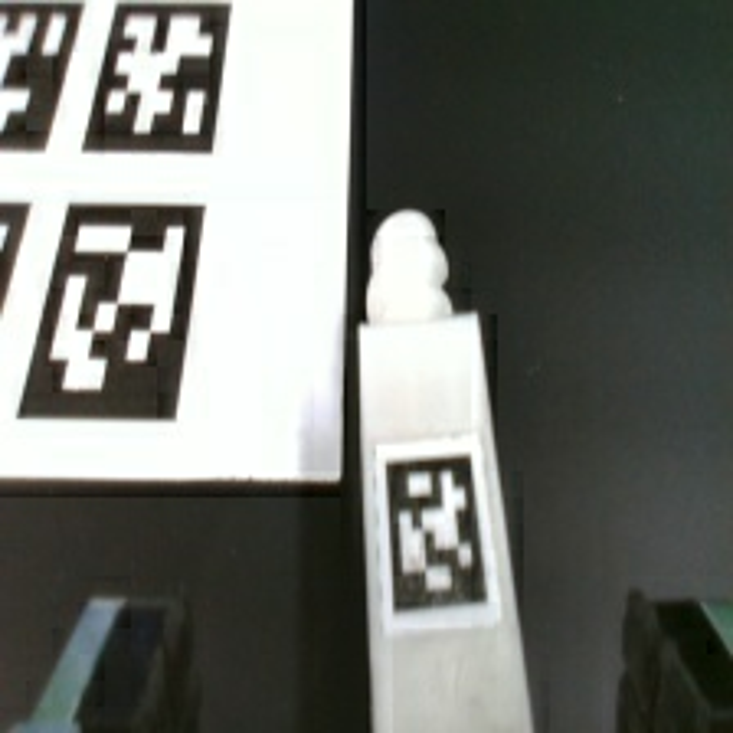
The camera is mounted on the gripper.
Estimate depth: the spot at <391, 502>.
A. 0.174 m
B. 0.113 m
B

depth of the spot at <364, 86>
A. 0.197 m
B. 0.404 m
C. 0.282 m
A

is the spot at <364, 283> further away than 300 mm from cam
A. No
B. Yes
A

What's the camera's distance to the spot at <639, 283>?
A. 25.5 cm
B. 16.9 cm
B

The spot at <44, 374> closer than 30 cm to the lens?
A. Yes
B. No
A

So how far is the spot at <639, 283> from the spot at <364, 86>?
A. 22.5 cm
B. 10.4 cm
B

